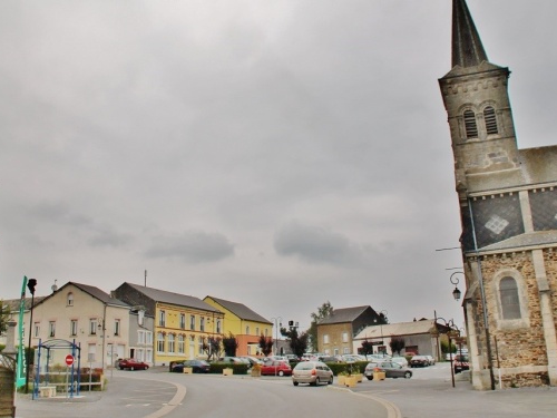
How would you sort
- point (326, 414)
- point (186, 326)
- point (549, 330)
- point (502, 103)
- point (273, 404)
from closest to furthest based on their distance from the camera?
point (326, 414) → point (273, 404) → point (549, 330) → point (502, 103) → point (186, 326)

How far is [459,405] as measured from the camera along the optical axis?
17.2 metres

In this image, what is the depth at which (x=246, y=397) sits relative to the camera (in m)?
22.1

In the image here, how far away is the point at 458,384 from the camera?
28319 mm

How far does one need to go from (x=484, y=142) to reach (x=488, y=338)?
11.6m

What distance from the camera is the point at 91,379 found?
2728cm

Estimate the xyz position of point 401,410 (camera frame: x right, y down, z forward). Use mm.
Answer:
(3849, 6301, 16146)

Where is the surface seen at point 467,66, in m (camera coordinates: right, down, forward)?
(11.60, -8.76, 31.56)

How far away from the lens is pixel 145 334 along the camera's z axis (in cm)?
5796

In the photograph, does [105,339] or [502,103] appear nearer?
[502,103]

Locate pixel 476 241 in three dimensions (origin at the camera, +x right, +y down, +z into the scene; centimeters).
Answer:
(1014, 166, 2634)

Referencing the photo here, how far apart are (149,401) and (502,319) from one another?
53.8 feet

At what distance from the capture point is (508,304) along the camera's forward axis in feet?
80.6

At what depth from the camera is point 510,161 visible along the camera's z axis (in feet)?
95.3

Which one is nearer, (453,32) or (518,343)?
(518,343)

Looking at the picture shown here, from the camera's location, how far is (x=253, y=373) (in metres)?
40.3

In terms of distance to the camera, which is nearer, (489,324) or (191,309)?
(489,324)

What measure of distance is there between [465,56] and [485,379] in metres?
19.4

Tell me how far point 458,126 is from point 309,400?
18627 mm

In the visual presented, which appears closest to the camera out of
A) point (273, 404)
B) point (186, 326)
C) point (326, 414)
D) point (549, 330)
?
point (326, 414)

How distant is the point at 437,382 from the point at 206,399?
52.3ft

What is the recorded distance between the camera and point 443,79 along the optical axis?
1228 inches

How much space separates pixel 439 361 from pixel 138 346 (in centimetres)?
4020
